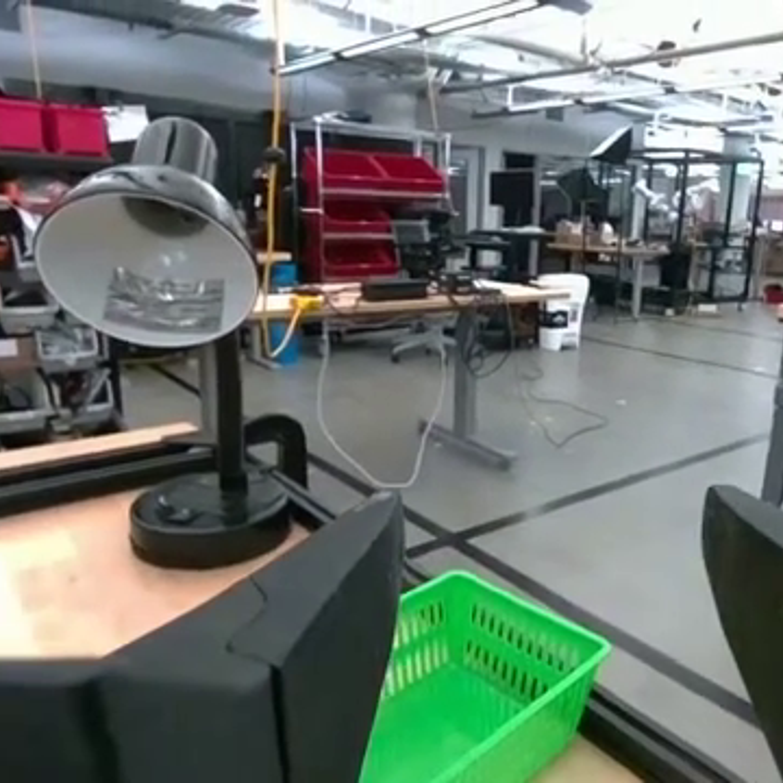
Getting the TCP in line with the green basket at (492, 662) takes 0.4cm left and 22.8cm down.
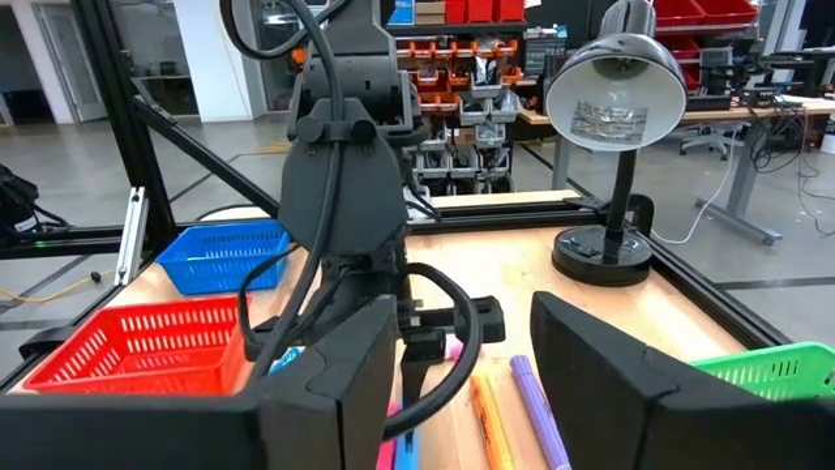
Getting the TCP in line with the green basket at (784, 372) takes 27.9cm right and 16.2cm down.
